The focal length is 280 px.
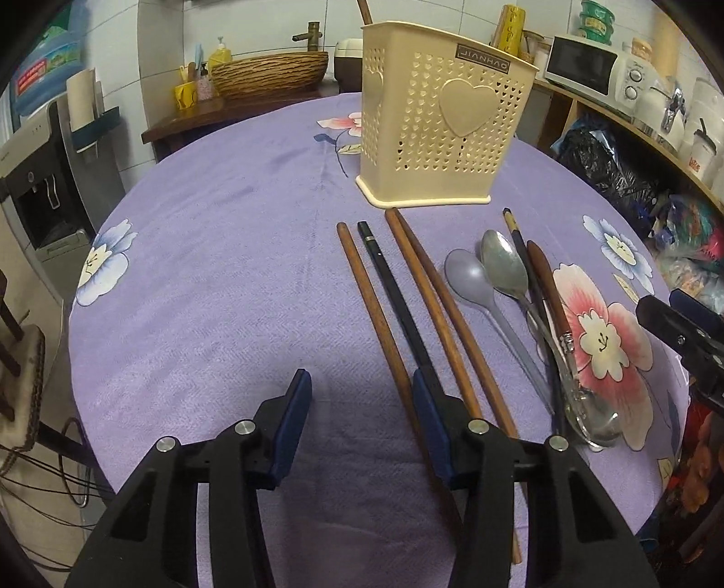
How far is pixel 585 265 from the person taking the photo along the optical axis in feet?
0.702

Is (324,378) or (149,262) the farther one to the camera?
(149,262)

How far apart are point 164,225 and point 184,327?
12.5cm

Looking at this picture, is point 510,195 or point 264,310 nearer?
point 264,310

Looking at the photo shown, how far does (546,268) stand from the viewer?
18.4 centimetres

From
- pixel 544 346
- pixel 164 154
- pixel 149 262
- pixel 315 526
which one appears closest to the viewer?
pixel 315 526

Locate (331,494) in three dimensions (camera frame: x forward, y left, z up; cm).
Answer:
(9.4, 1.3, -8.3)

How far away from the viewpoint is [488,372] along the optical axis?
13.3cm

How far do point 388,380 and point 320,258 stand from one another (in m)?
0.092

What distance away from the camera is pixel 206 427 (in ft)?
0.347

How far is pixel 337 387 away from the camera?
0.127 m

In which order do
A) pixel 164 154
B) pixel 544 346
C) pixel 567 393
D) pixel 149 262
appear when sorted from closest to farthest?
pixel 567 393
pixel 544 346
pixel 149 262
pixel 164 154

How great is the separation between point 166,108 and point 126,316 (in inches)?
39.40

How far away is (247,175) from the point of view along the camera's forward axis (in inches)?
10.19

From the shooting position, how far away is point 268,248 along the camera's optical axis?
0.185m

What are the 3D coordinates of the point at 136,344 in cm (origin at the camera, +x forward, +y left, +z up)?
(12.7, 13.7, -2.9)

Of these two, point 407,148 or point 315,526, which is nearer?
point 315,526

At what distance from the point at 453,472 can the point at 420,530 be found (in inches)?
2.36

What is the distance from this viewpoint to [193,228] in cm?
19.8

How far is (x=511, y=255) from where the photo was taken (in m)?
0.176

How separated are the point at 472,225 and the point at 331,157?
0.573 ft

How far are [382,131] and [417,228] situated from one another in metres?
0.081

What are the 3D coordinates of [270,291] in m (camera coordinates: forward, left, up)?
(0.161, 0.055, 0.002)
